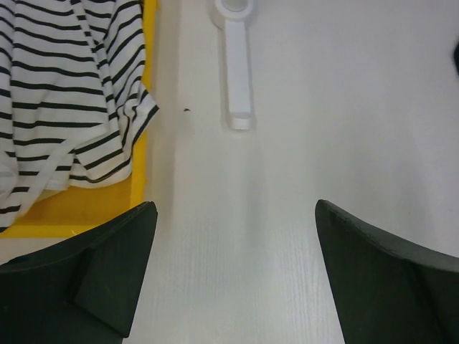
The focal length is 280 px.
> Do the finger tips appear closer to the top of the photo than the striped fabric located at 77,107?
No.
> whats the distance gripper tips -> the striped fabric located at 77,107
Approx. 0.224 m.
